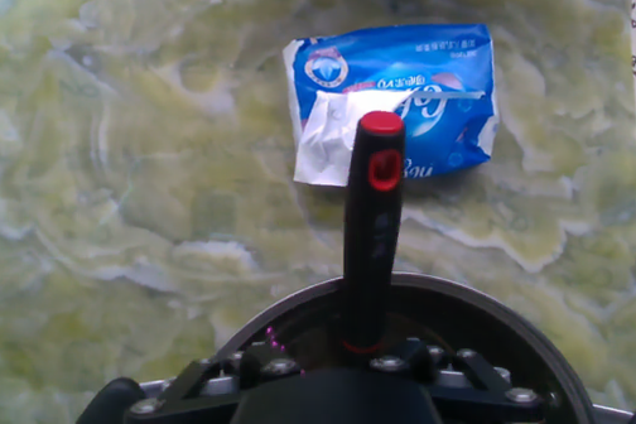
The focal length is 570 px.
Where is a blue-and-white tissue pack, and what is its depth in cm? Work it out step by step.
Pixel: (409, 70)
Edges: (291, 113), (493, 95)
Size in pixels = sqrt((493 - 291)^2 + (113 - 95)^2) = 203 px
Actual size: about 14.0 cm
Distance from the camera = focal length * actual size / size in pixels = 570 * 14.0 / 203 = 39.3 cm
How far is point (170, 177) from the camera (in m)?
0.419
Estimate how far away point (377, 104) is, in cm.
38.3
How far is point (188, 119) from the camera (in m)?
0.421
